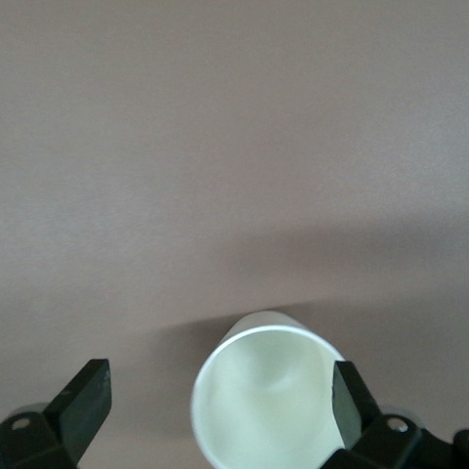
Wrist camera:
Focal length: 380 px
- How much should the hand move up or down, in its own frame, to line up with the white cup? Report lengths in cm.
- In the wrist view, the vertical jog that puts the tool tip in line with the white cup is 5 centimetres down.
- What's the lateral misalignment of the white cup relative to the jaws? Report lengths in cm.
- The lateral shift required before the jaws line up with the white cup is 2 centimetres to the right.
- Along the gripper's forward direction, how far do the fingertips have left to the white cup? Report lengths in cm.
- Only counting the approach direction, the white cup is forward of the fingertip plane by 7 centimetres.
